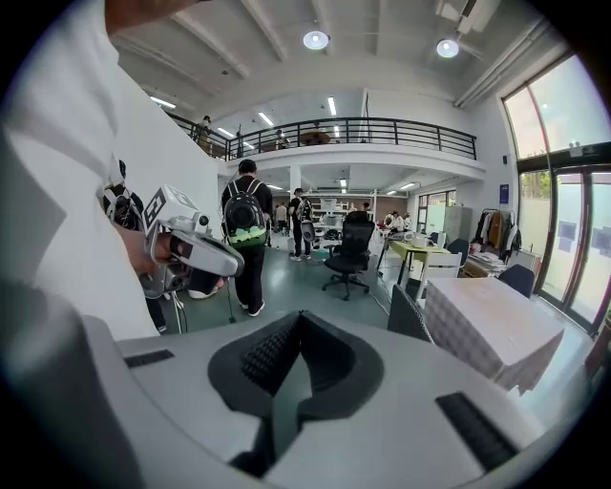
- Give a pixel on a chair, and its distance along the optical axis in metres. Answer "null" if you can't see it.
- (410,316), 0.43m
